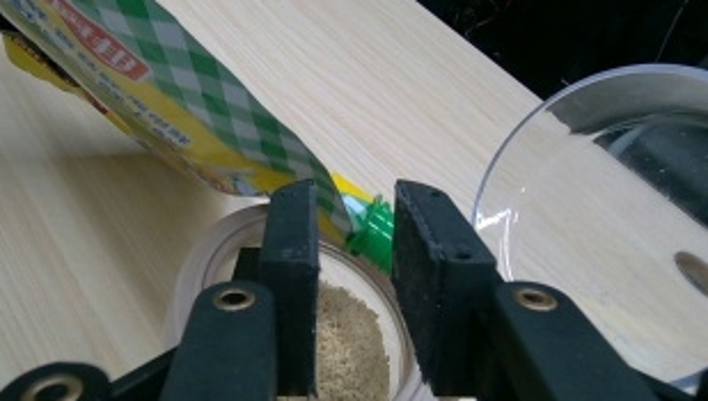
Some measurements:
- How far are pixel (635, 170) and pixel (498, 340) from each other? [centimetres] Just the number.
= 9.8
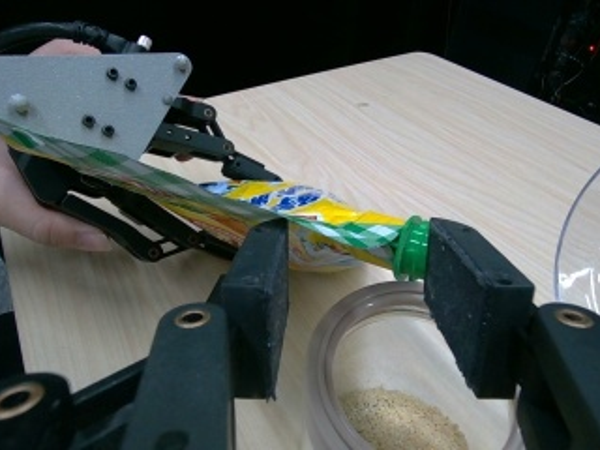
- How far are pixel (392, 182) and pixel (299, 100) from each other? [centimetres] Just the number.
= 19.1
